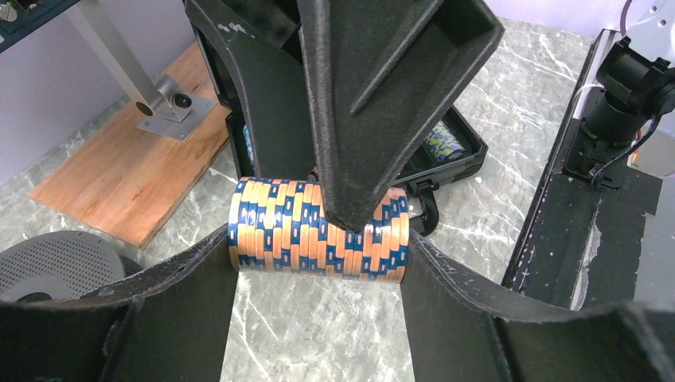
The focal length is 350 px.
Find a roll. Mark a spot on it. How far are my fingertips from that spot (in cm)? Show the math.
Where the fingertips would meet: at (322, 233), depth: about 14.9 cm
Roll: at (318, 231), depth: about 12.5 cm
Forward = object depth - fingertip depth = 12.5 - 14.9 = -2.4 cm
Right of the fingertips: about 0.0 cm
Down from the fingertips: about -0.4 cm
Straight-line distance = sqrt(forward^2 + right^2 + down^2) = sqrt((-2.4)^2 + 0.0^2 + (-0.4)^2) = 2.4 cm
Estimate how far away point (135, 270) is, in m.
0.426
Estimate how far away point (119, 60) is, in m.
0.439
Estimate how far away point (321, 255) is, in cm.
12.7
